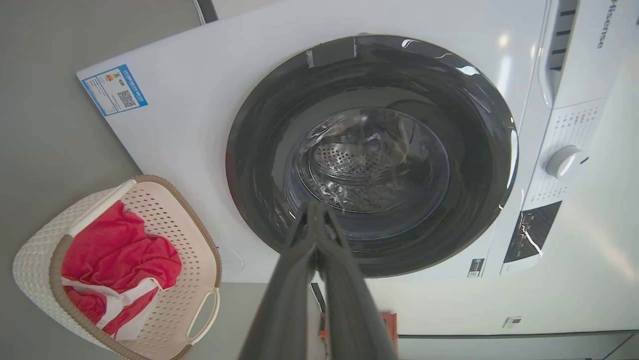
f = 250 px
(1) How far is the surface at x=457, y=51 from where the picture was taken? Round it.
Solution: 30 centimeters
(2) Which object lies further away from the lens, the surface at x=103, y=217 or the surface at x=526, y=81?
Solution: the surface at x=103, y=217
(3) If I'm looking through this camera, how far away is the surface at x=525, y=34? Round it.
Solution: 28 centimeters
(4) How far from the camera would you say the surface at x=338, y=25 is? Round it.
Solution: 31 centimeters
